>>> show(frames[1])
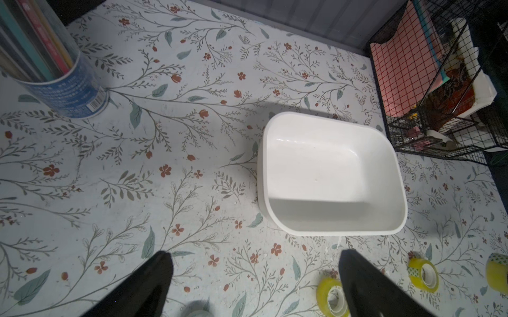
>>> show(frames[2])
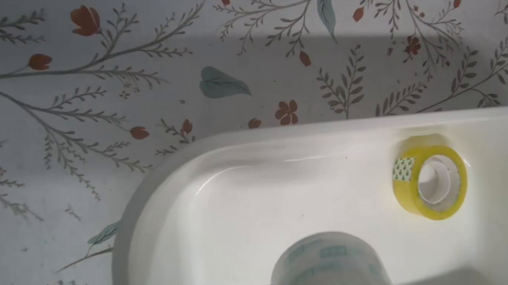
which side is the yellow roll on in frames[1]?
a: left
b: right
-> b
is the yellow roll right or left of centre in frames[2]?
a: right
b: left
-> a
